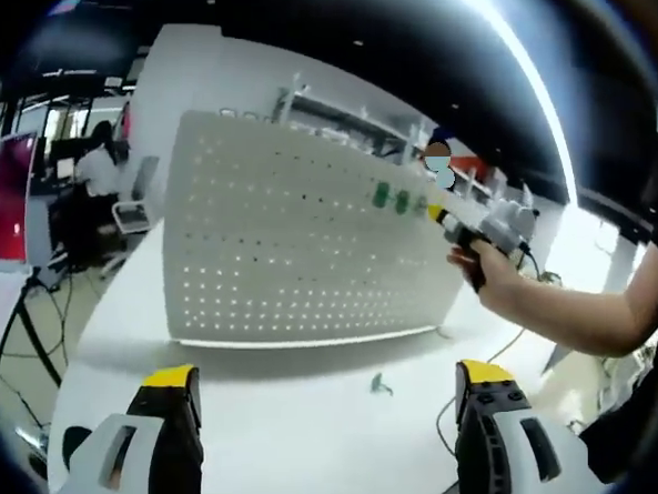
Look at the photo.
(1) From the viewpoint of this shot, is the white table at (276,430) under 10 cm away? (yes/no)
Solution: no
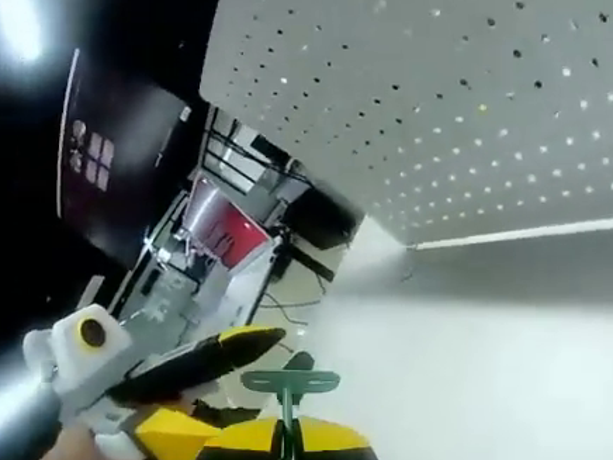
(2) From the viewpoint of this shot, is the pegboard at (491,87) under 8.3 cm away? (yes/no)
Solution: no
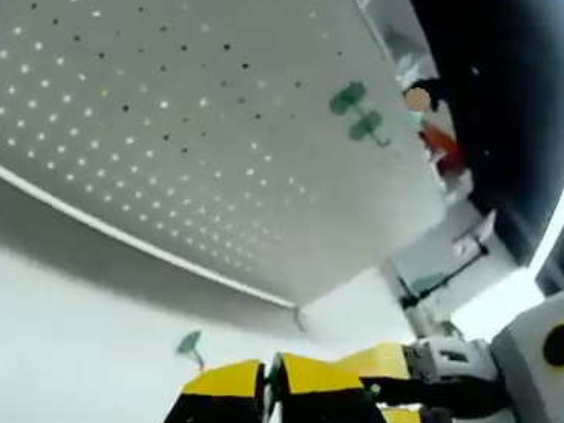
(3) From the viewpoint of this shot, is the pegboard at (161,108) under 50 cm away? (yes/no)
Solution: yes
